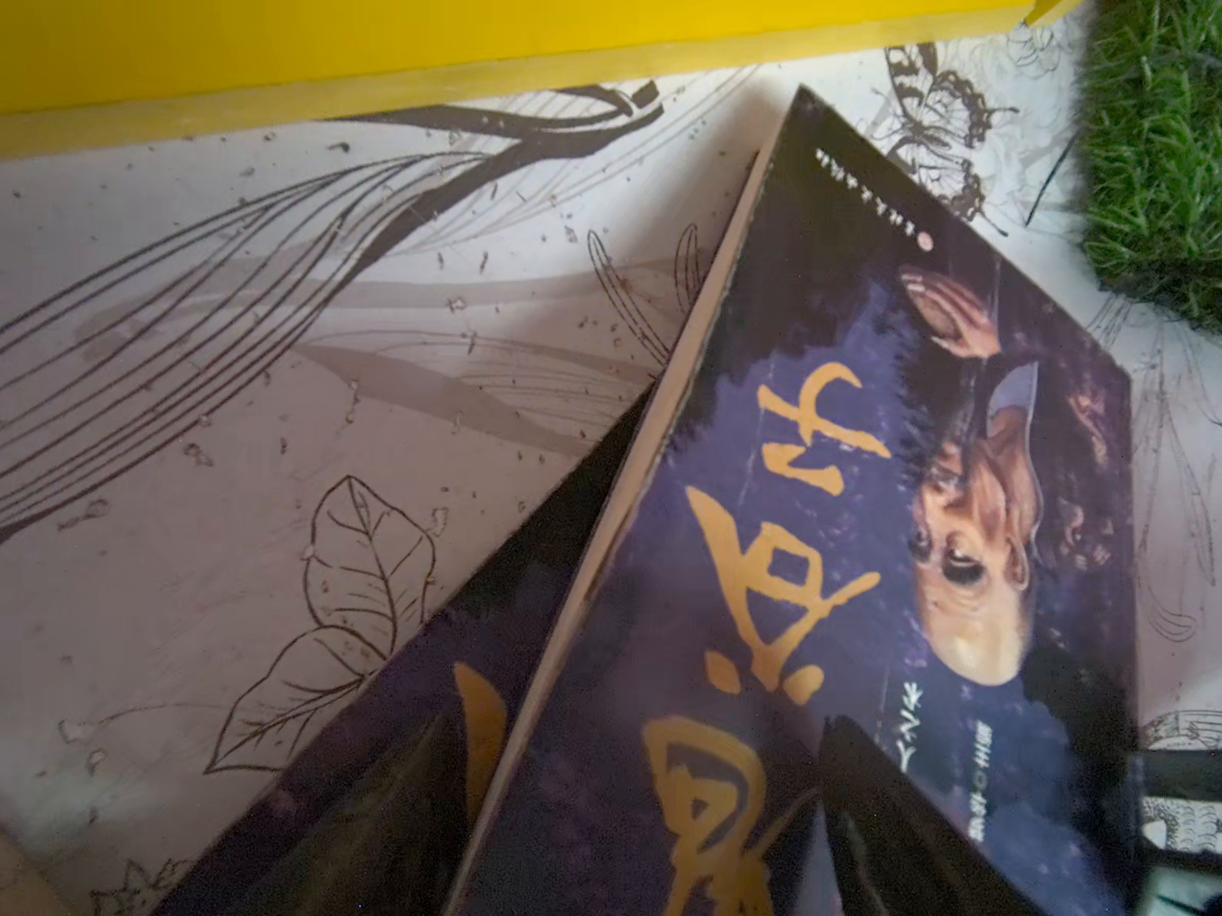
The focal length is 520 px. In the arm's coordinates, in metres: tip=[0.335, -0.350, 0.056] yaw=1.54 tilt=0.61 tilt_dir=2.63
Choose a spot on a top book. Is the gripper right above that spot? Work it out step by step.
Top book: pixel (861, 545)
Spot straight below the gripper: (629, 749)
Error right in the picture ≈ 0.051 m
Error up in the picture ≈ 0.033 m
Picture right, in the arm's axes = (cos(yaw), sin(yaw)) = (cos(1.54), sin(1.54)) = (0.031, 1.000)
Picture up, in the arm's axes = (-sin(yaw), cos(yaw)) = (-1.000, 0.031)
Move = error right × picture right + error up × picture up = 0.051 × (0.031, 1.000) + 0.033 × (-1.000, 0.031) = (-0.031, 0.052) m
Goal = tip + move = (0.335, -0.350) + (-0.031, 0.052) = (0.304, -0.298) m
Length of the move = √((-0.031)² + 0.052²) = 0.061 m
Lined up (within 0.02 m)? 0.061 ≥ 0.02, so no
